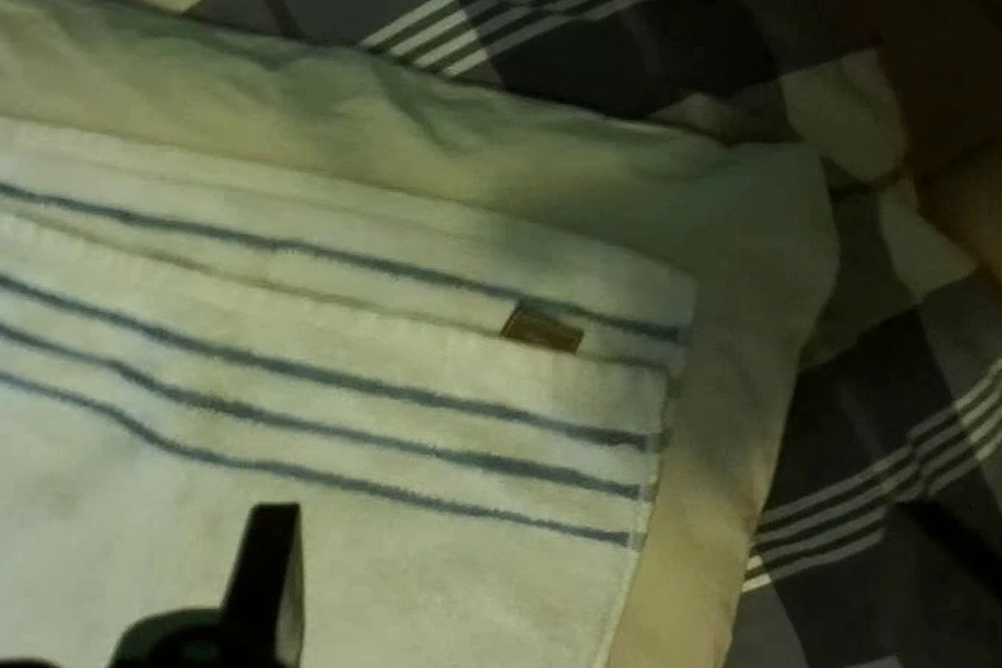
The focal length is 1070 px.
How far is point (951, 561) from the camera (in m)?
0.141
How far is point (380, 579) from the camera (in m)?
0.492
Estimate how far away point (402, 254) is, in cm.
46.5
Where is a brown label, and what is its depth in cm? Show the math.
Pixel: (535, 327)
Opposite edges: (509, 319), (577, 346)
Size in the image = sqrt((577 - 509)^2 + (346 - 319)^2) = 73 px
Physical size: about 3.1 cm
Depth = focal length * physical size / size in the image = 1070 * 3.1 / 73 = 45.4 cm
